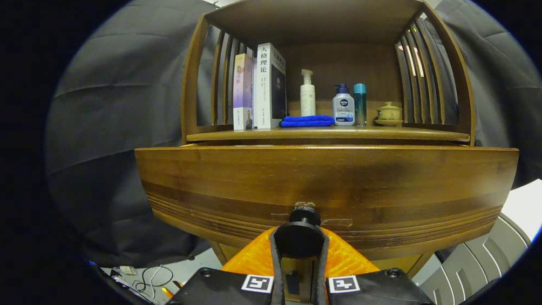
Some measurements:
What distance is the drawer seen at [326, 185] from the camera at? Roughly 135 millimeters
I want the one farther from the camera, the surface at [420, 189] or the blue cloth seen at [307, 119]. The blue cloth seen at [307, 119]
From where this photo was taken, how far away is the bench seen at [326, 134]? Roughly 243 millimeters
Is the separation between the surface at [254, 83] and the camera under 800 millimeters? Yes
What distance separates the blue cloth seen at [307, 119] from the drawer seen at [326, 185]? Roughly 322 millimeters
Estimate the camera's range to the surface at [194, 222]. Roughly 193 millimeters
